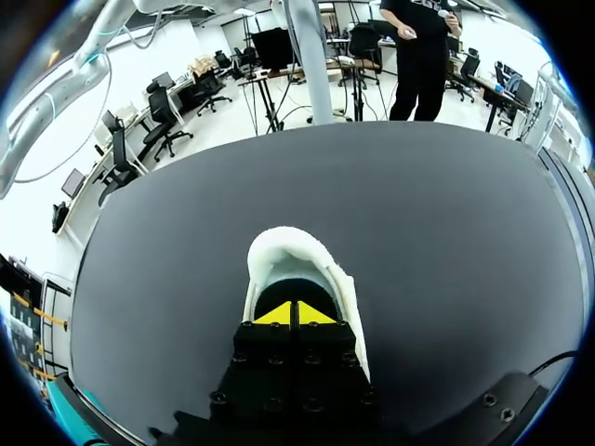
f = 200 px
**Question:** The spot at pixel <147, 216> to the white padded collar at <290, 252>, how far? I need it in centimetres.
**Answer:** Somewhere around 41 centimetres.

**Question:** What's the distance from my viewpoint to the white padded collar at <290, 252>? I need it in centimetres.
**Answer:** I'd say 11 centimetres.

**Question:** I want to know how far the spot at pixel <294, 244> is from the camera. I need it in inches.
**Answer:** About 4 inches.

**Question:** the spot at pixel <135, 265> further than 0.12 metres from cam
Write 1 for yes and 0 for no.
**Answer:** 1

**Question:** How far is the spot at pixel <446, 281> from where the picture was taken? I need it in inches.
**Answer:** About 7 inches.

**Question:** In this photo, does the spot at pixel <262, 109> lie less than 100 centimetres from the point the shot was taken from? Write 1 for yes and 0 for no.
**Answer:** 0

